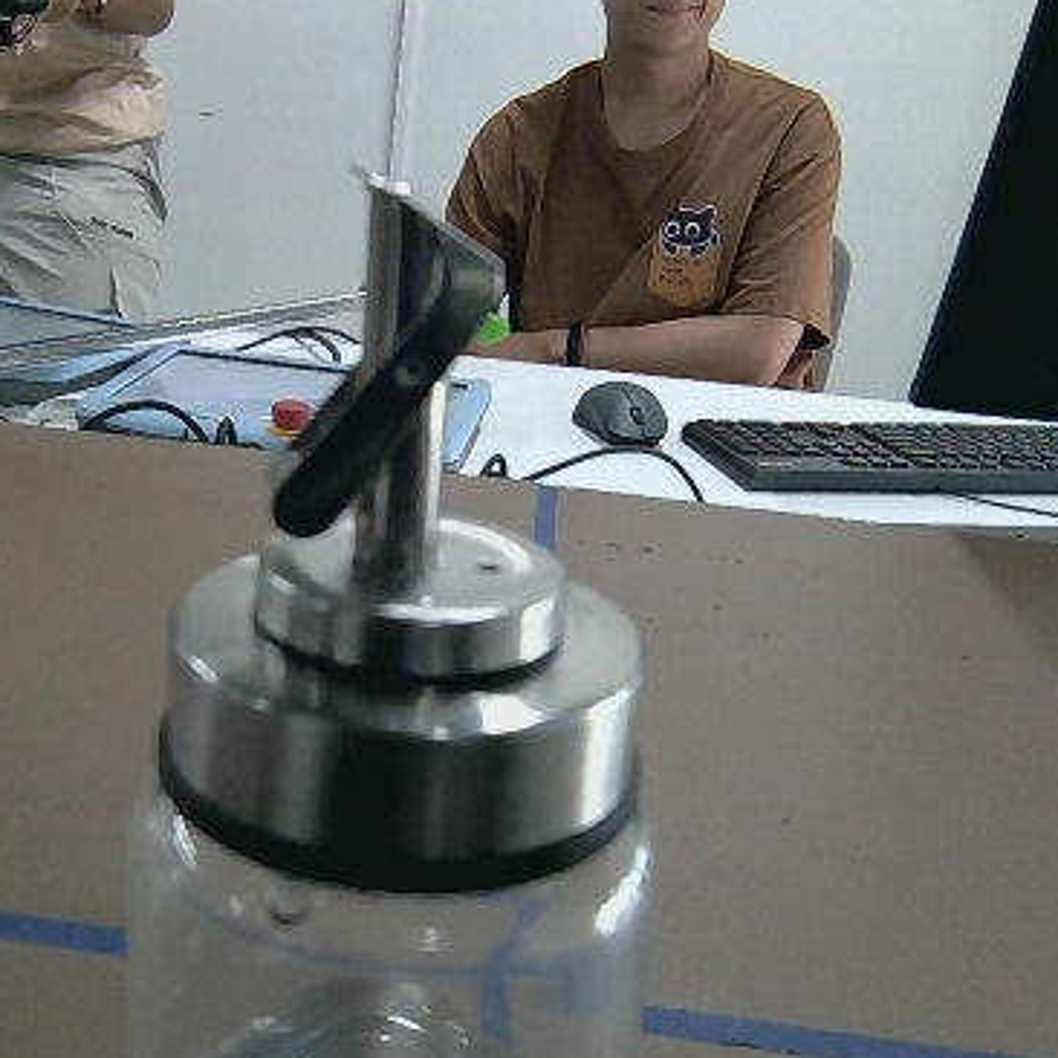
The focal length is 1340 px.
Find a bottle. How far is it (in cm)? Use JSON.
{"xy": [388, 857], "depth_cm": 12.4}
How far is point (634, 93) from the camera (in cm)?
156.6
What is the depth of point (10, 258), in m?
1.66
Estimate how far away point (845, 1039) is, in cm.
33.1
